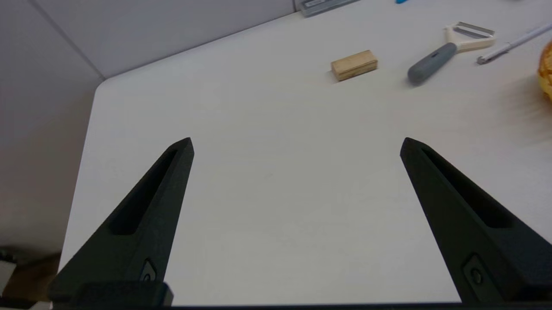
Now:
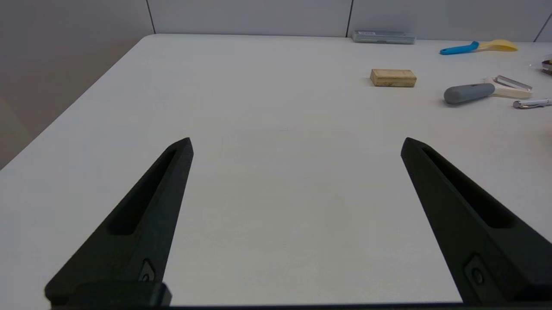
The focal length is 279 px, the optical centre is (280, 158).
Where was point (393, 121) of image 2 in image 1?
[364, 125]
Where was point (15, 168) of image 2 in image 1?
hidden
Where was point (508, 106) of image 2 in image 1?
[473, 63]
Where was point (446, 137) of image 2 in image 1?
[416, 131]
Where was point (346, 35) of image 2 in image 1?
[294, 10]
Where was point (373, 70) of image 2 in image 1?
[333, 64]
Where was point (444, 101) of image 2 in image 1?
[408, 80]
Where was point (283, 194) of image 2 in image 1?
[286, 251]
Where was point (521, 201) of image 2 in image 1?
[491, 191]
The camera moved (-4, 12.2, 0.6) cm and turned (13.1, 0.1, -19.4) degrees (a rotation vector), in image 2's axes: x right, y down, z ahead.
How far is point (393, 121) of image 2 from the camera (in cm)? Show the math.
In image 1: (364, 125)
Lens distortion: small
With the camera's turn undone = (364, 125) rotated by (-13.1, -0.1, 19.4) degrees = (360, 218)
Shift in y = 218 - 121 = 97 px
Pixels from centre = 218 - 158 = 60 px
Depth = (focal length * move down - pixels from centre * move ahead) / shift = (279 * 12.2 - 60 * 0.6) / 97 = (3403.8 - 36) / 97 = 3367.8 / 97 = 34.7 cm
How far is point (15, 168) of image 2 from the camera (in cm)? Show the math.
In image 1: hidden, so can't triangulate
Estimated depth ~ 27.5 cm
